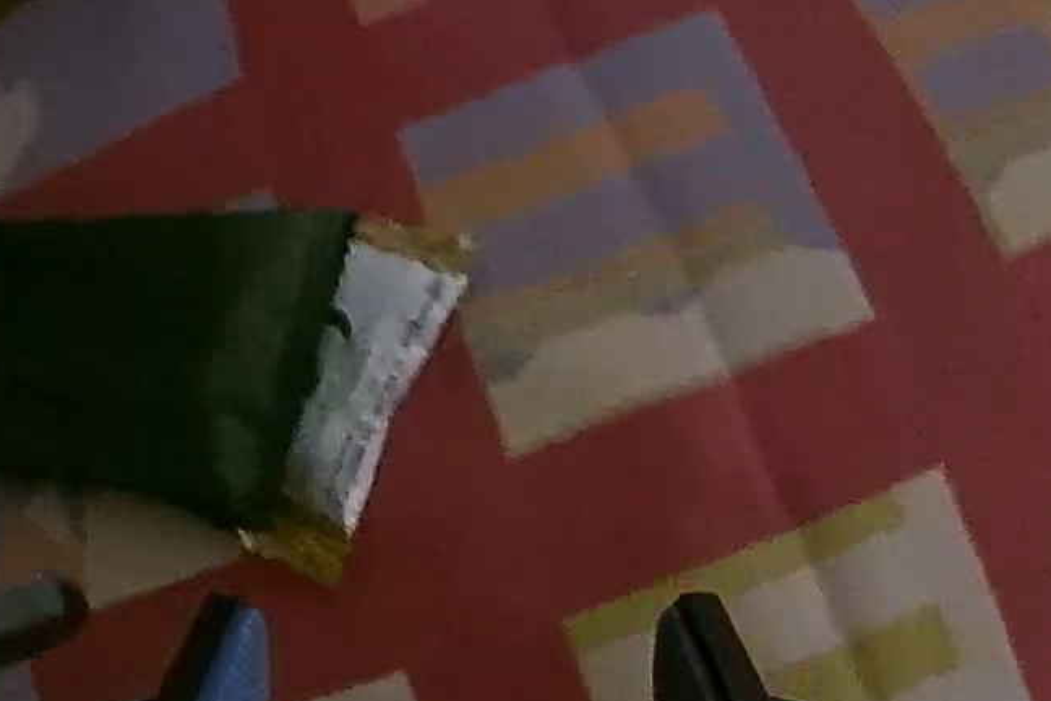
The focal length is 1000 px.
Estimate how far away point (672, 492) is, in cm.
14.4
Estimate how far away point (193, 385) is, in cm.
15.1
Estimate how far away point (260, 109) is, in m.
0.18
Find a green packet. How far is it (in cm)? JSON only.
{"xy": [107, 354], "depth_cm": 15.6}
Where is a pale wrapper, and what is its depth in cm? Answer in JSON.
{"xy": [383, 387], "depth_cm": 15.0}
